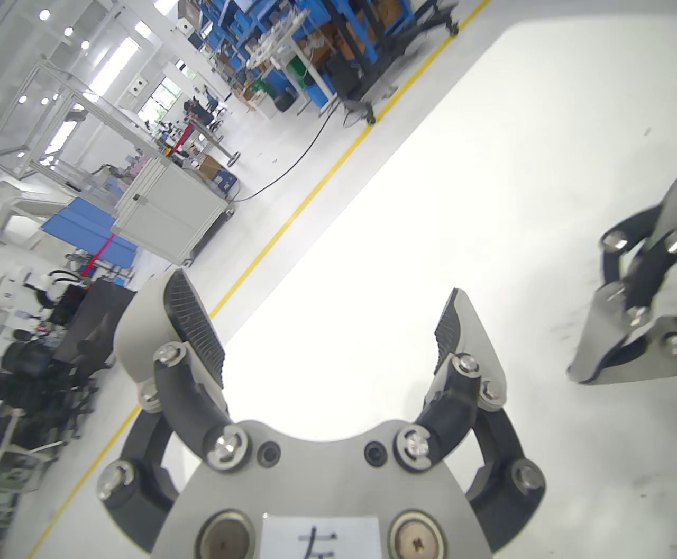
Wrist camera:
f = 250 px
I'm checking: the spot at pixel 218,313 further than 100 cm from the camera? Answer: yes
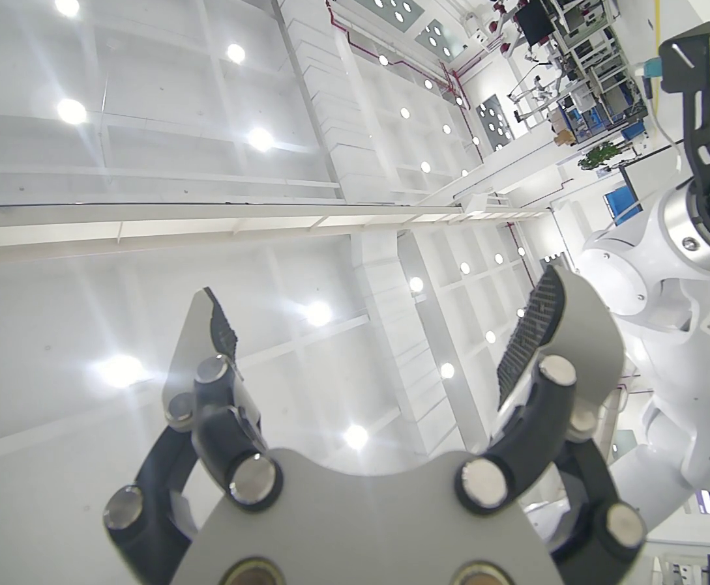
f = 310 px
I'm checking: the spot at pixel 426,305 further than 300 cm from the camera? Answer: yes
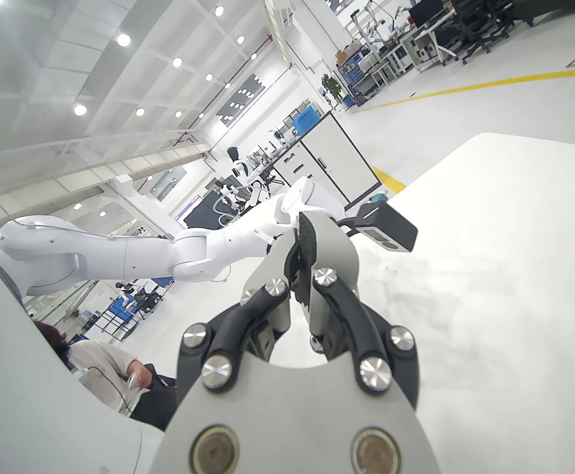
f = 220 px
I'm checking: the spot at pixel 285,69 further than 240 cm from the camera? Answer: yes
